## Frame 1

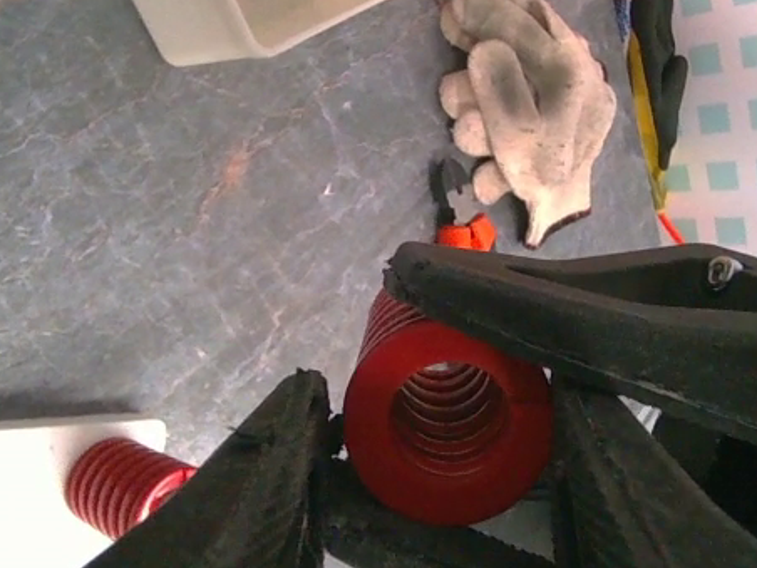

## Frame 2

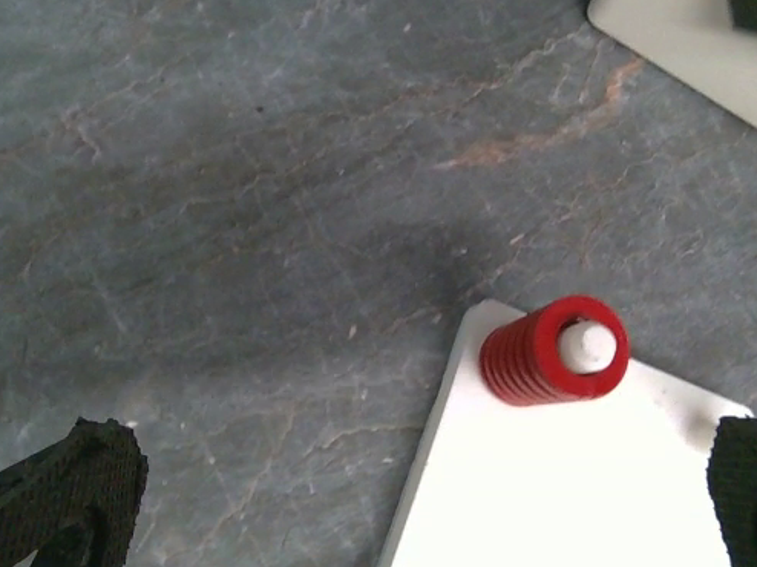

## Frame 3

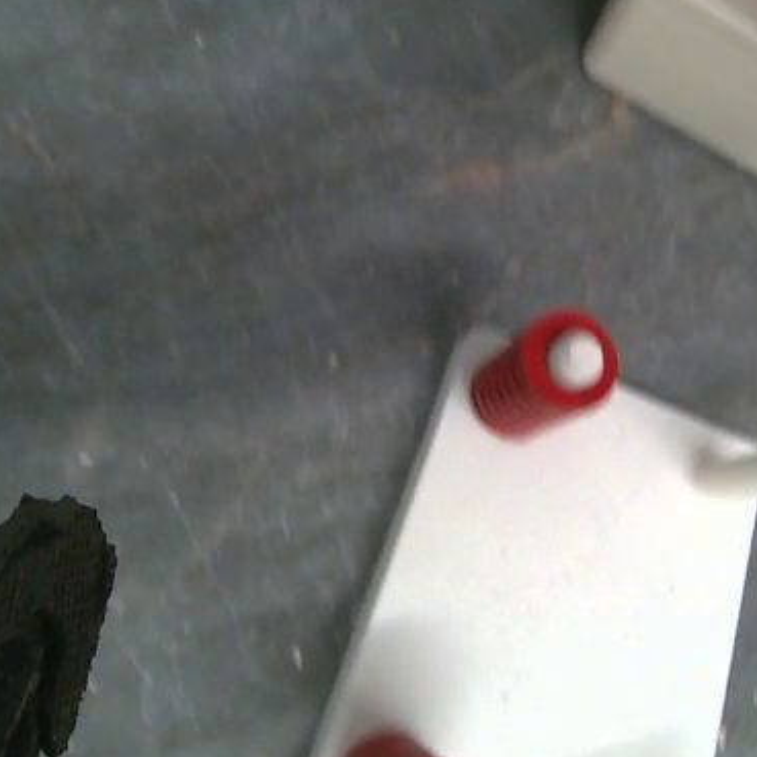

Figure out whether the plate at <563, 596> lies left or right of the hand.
Right
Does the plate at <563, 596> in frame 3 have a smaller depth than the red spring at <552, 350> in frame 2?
No
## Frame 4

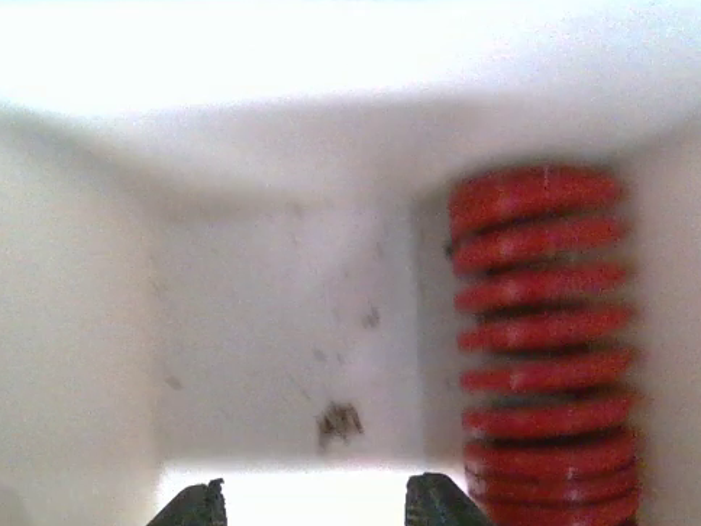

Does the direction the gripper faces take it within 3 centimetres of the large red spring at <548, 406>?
No
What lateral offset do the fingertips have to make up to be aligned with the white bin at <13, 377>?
Left 3.9 centimetres
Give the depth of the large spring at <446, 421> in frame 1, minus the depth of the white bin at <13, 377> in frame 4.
2.4 centimetres
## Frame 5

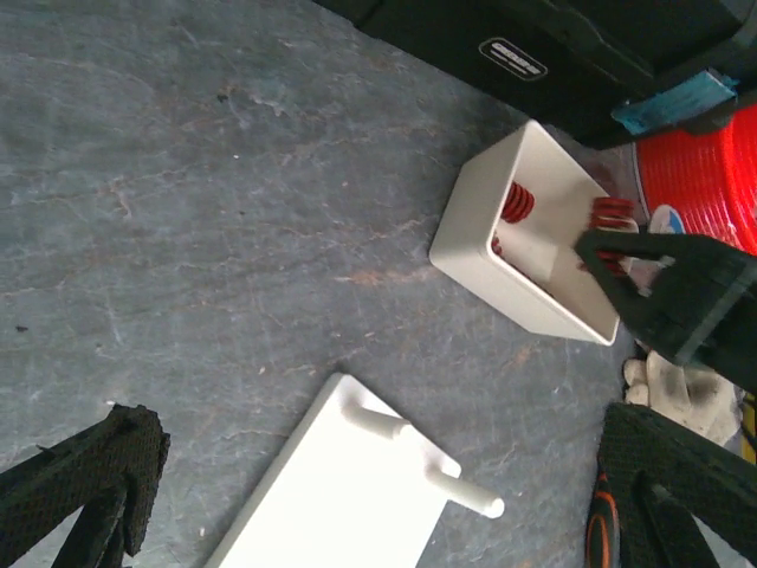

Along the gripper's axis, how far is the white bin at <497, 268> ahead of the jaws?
Approximately 20.8 centimetres
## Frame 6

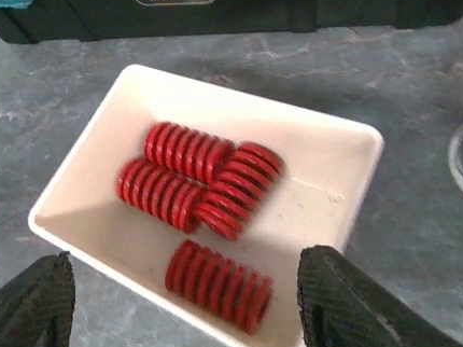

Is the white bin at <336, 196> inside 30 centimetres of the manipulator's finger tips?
Yes
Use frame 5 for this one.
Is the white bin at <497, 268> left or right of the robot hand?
Right
